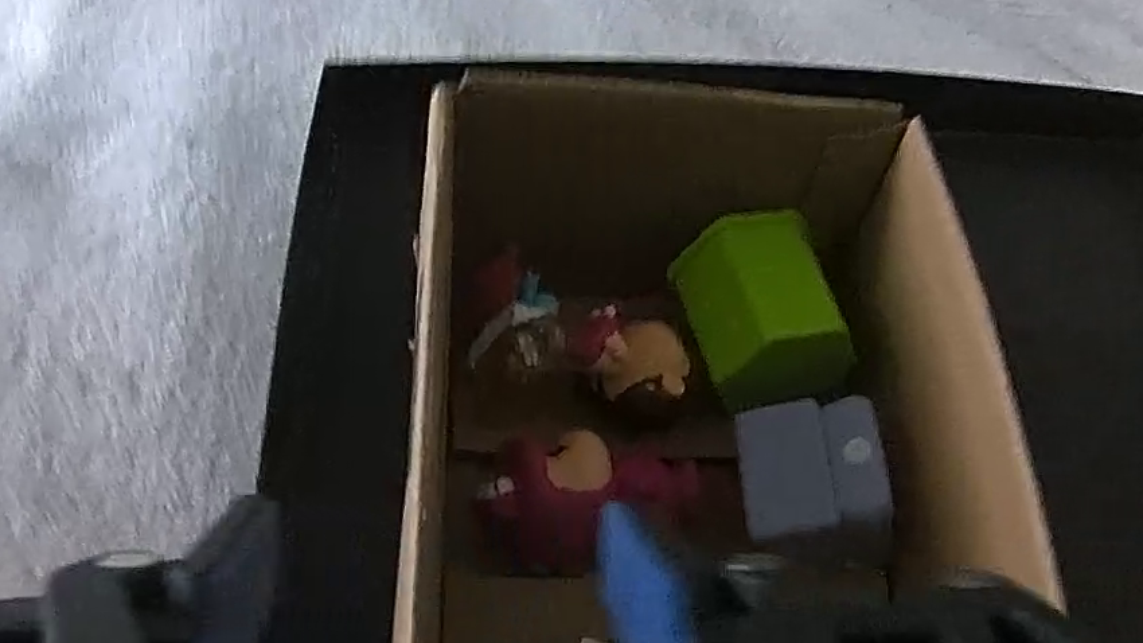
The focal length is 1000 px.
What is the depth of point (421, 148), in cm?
41.6
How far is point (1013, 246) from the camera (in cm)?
38.9
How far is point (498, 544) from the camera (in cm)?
29.2
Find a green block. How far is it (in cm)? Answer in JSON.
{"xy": [749, 283], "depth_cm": 30.8}
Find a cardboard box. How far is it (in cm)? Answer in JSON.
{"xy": [592, 174], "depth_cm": 32.3}
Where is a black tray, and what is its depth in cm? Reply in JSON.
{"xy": [1100, 228], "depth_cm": 39.6}
